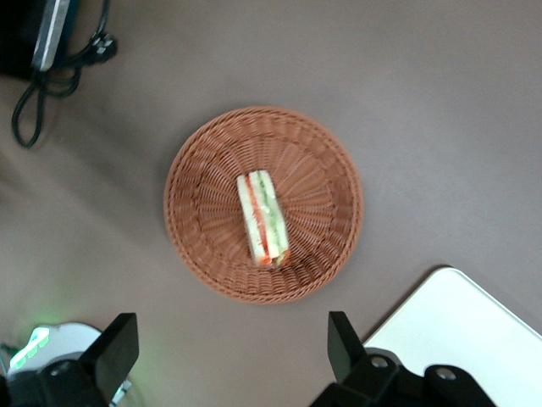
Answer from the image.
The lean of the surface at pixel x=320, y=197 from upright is 85 deg.
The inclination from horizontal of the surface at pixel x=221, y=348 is 0 deg.
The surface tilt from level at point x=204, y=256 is 58 deg.
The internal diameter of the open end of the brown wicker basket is 27.3 centimetres.
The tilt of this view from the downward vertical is 11 deg.
